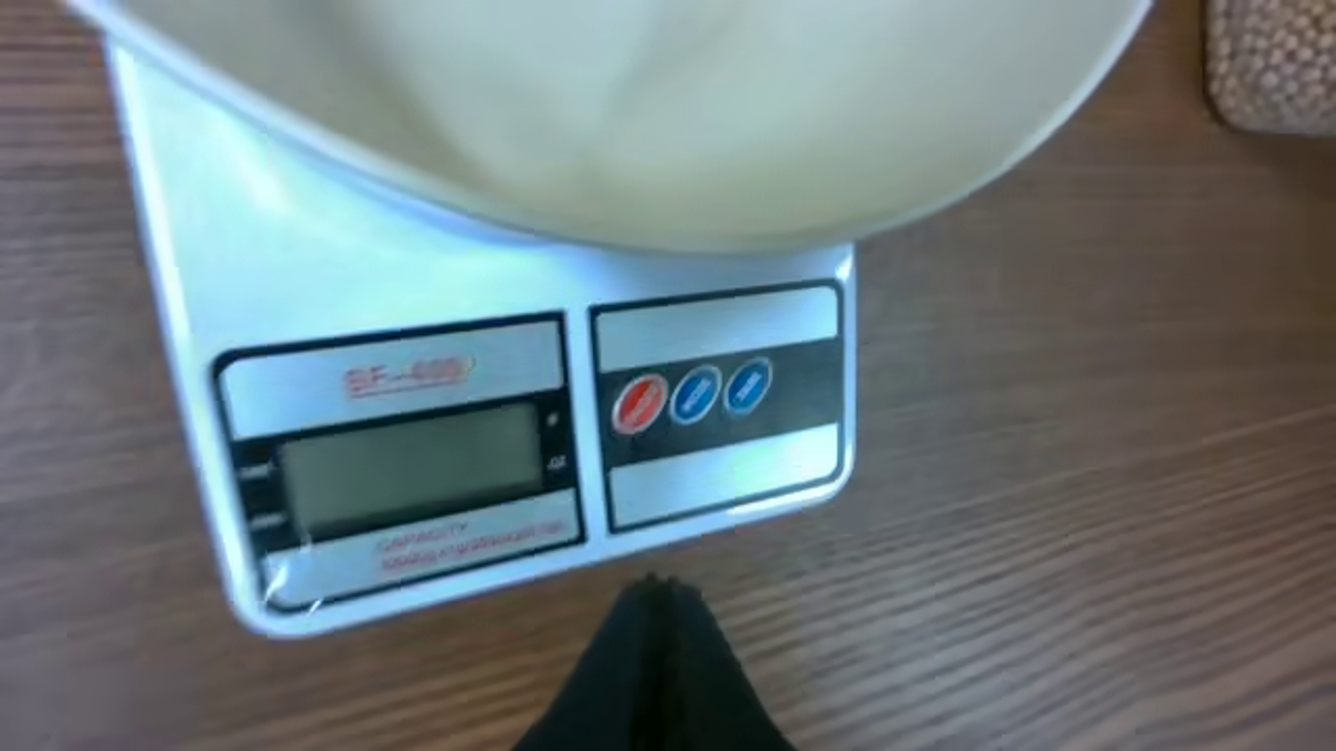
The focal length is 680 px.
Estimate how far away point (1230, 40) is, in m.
0.239
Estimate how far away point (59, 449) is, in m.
0.132
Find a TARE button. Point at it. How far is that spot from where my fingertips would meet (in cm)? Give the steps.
Where the fingertips would meet: pixel (662, 617), depth ≈ 9.5 cm
TARE button: pixel (748, 384), depth ≈ 16.8 cm
Ahead = object depth - fingertip depth = 16.8 - 9.5 = 7.3 cm
Right of the fingertips ≈ 2.0 cm
Down from the fingertips ≈ -3.2 cm
Distance = √(ahead² + right² + down²) = √(7.3² + 2.0² + (-3.2)²) = 8.2 cm
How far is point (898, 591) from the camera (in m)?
0.215
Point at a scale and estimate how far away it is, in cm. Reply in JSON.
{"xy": [493, 405], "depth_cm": 14.4}
